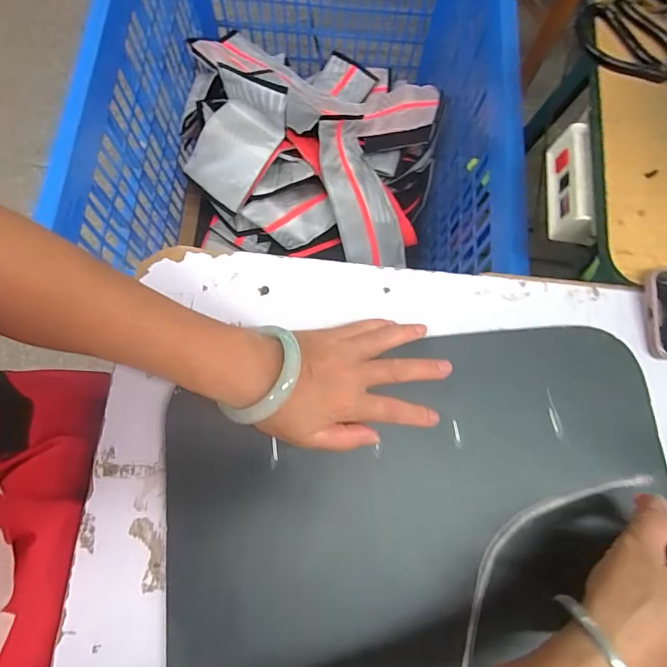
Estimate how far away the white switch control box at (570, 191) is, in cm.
46.3
